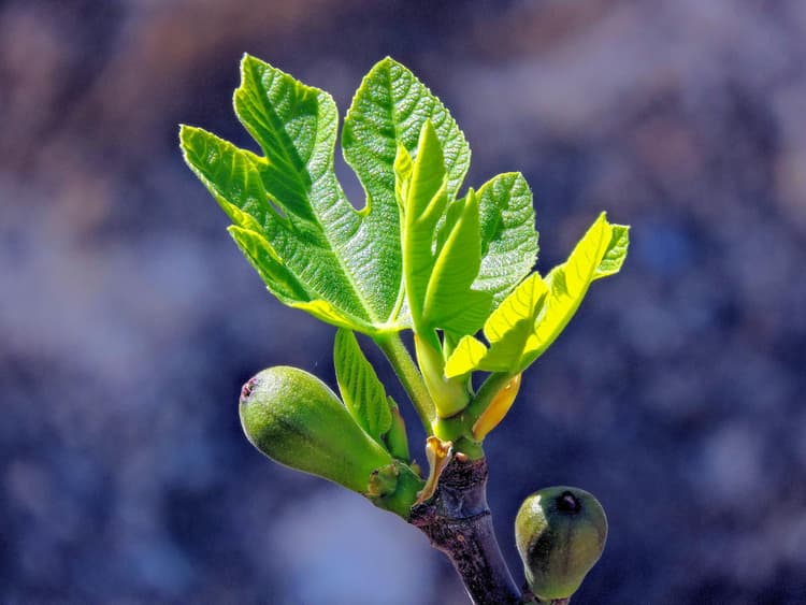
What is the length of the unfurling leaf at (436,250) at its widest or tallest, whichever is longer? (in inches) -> about 1.5 in
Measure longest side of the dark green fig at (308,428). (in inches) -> about 1.2 in
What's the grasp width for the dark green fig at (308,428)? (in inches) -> about 0.7 in
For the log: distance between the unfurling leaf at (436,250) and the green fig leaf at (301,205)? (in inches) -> about 1.6 in
